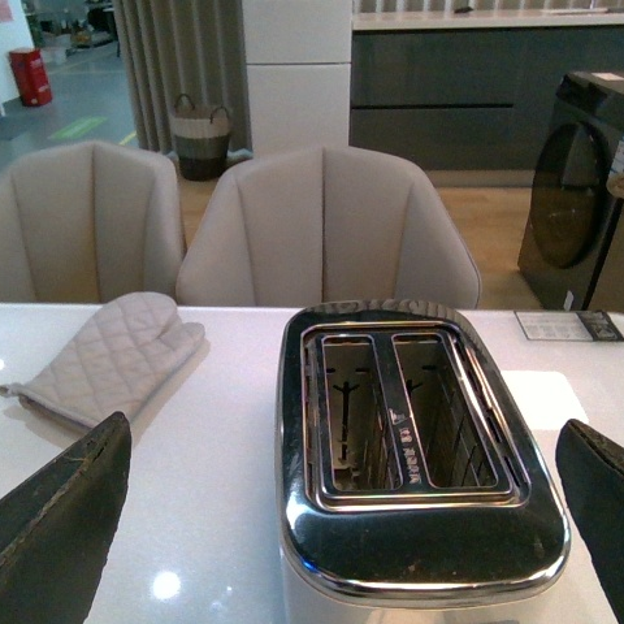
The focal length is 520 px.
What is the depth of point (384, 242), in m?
0.90
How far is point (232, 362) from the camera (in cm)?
68.3
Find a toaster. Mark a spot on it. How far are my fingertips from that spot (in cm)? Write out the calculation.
Where the fingertips would meet: at (340, 434), depth ≈ 10.0 cm
Toaster: at (420, 510), depth ≈ 26.7 cm
Forward = object depth - fingertip depth = 26.7 - 10.0 = 16.7 cm
Right of the fingertips ≈ 5.4 cm
Down from the fingertips ≈ 7.7 cm
Total distance = √(forward² + right² + down²) = √(16.7² + 5.4² + 7.7²) = 19.2 cm
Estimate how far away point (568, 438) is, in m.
0.10
